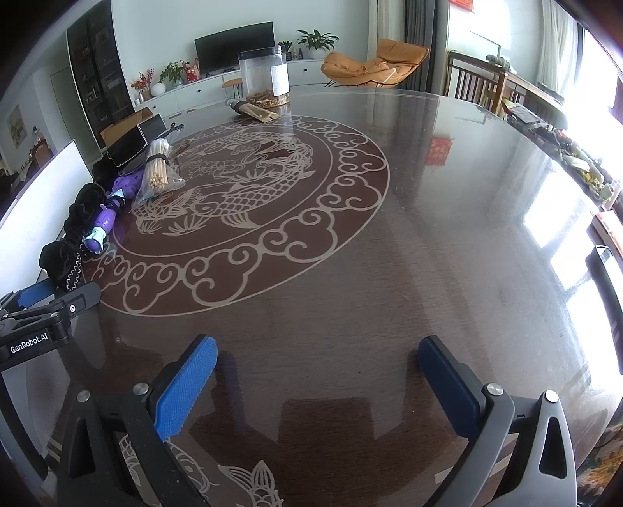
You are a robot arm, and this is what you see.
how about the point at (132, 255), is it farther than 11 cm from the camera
yes

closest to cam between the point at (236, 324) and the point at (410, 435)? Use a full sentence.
When the point at (236, 324) and the point at (410, 435) are compared by distance to the camera, the closer is the point at (410, 435).

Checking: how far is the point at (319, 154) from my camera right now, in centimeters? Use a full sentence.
The camera is separated from the point at (319, 154) by 22.9 cm.

